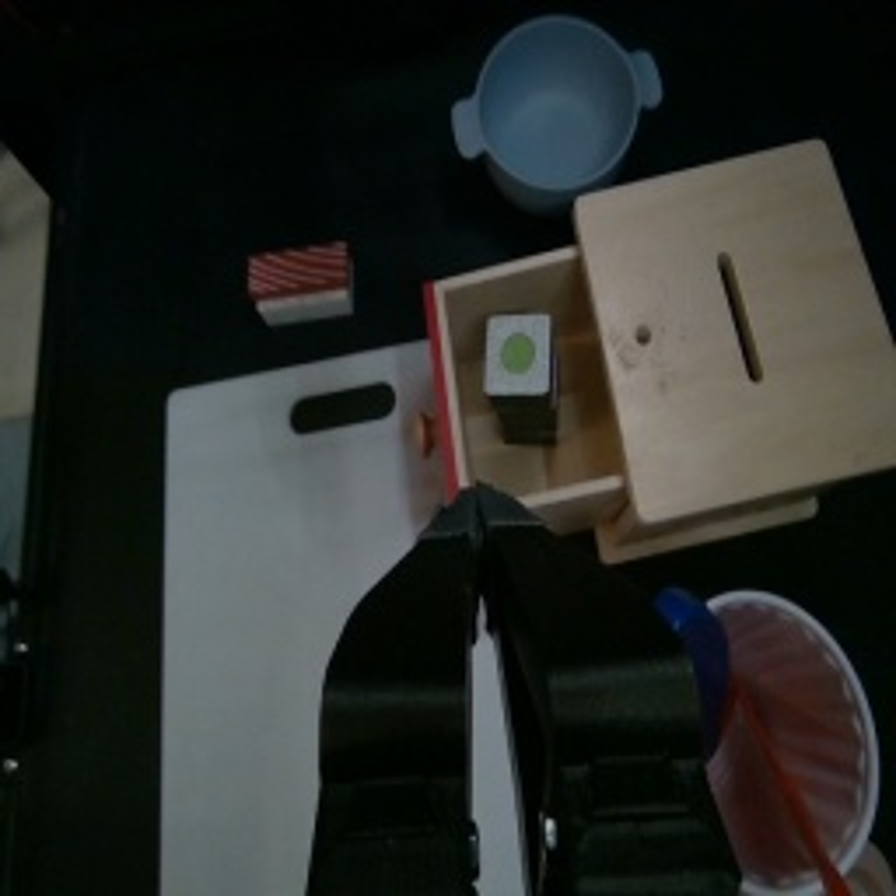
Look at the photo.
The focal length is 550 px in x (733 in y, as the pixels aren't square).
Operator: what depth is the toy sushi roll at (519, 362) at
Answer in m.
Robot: From the viewpoint of this photo, the toy sushi roll at (519, 362) is 0.328 m away.
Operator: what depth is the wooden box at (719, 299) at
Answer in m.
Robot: From the viewpoint of this photo, the wooden box at (719, 299) is 0.316 m away.
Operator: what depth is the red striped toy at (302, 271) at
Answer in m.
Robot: From the viewpoint of this photo, the red striped toy at (302, 271) is 0.436 m away.
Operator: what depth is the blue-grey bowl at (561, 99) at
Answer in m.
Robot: From the viewpoint of this photo, the blue-grey bowl at (561, 99) is 0.482 m away.
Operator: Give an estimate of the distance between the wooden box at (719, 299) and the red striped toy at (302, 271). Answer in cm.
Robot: A straight line from the wooden box at (719, 299) to the red striped toy at (302, 271) would be 30.2 cm long.
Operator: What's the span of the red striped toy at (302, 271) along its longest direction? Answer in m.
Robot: The longest side of the red striped toy at (302, 271) is approximately 0.081 m.
